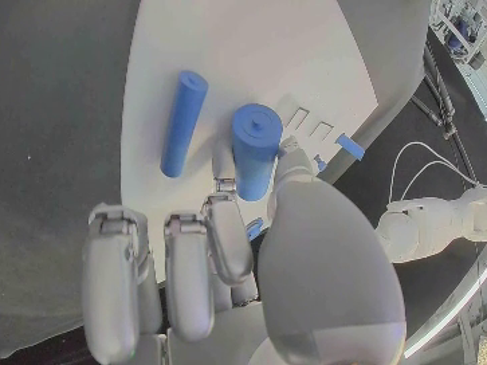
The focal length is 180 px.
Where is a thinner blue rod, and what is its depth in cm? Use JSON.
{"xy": [185, 124], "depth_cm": 7.7}
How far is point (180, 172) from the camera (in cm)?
10.0
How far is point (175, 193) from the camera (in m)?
0.137
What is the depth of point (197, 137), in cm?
10.9
